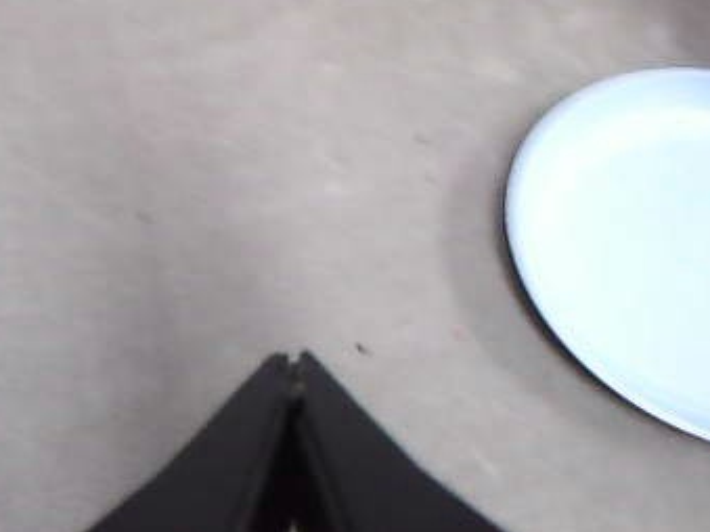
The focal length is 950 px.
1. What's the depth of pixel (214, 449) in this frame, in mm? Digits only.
101
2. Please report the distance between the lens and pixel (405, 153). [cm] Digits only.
47.5
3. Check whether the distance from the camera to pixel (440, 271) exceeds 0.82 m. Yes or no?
no
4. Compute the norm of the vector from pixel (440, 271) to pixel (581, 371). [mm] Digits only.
74
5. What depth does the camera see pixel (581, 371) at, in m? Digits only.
0.420
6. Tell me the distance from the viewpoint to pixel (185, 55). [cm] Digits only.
50.0
